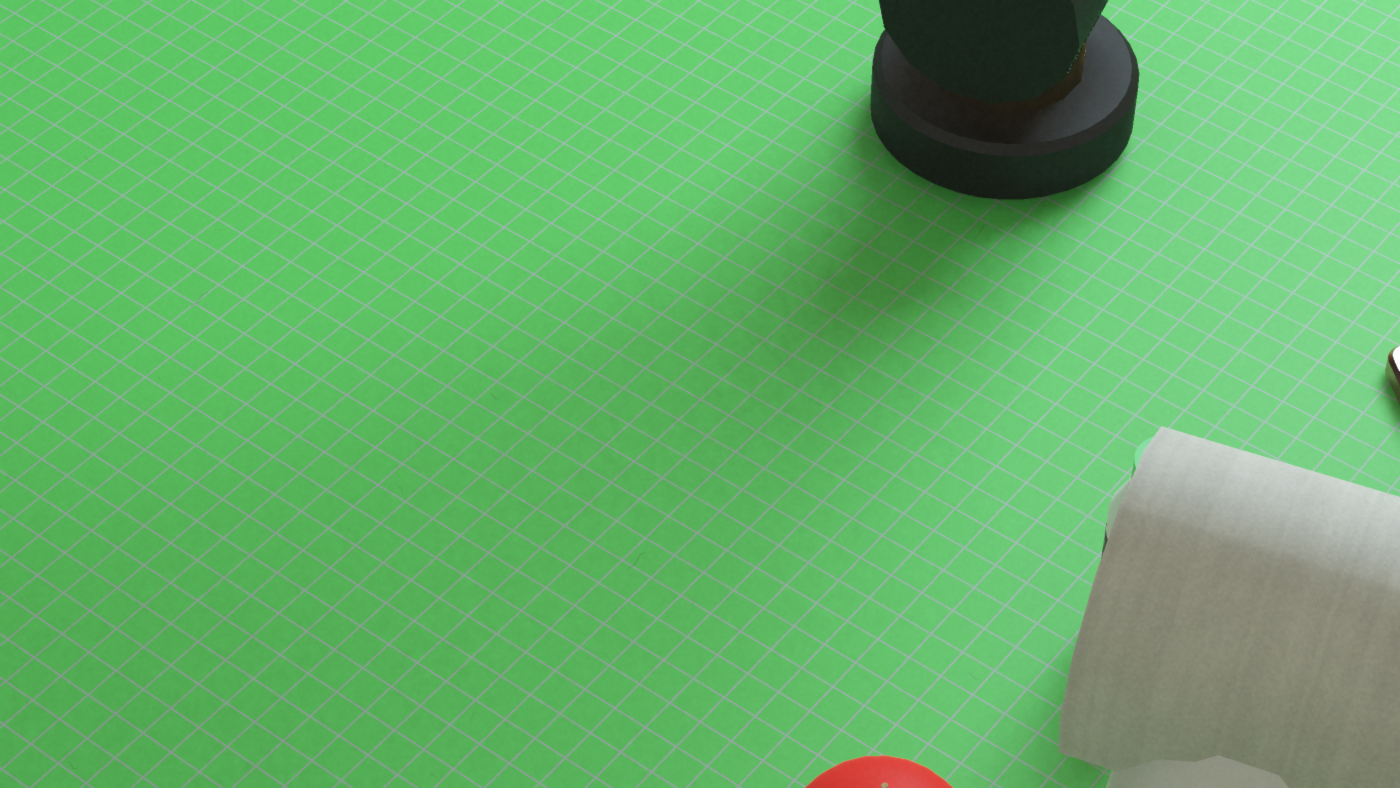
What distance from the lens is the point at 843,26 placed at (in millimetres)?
1505

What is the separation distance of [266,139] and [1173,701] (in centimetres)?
97.9

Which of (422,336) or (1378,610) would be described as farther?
(422,336)

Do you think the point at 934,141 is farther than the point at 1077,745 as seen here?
Yes

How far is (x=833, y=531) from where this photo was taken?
50.09 inches

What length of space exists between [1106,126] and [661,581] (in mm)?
327

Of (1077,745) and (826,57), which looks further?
(826,57)

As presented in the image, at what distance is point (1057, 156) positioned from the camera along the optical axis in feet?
4.578

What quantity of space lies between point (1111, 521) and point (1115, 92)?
0.307 meters

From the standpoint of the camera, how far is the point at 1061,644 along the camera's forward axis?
1.230 metres

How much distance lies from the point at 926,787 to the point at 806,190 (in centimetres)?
40.4

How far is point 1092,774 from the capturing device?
1184mm

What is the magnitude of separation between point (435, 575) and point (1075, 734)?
734 mm

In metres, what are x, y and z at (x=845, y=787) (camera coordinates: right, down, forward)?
(0.053, 0.144, 1.096)

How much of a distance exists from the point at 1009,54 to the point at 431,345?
11.53 inches

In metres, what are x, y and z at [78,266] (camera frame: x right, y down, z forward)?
(-0.287, -0.059, 1.385)

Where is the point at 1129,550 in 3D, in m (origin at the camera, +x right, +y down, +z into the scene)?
(0.076, 0.028, 0.531)

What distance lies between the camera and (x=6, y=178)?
1427mm

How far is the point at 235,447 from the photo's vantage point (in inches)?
51.43

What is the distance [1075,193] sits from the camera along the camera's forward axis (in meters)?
1.419

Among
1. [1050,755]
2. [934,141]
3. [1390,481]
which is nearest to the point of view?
[1050,755]

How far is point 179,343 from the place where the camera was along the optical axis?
1.351 m

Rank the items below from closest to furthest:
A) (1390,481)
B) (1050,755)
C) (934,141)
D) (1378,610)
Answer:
(1378,610) < (1050,755) < (1390,481) < (934,141)
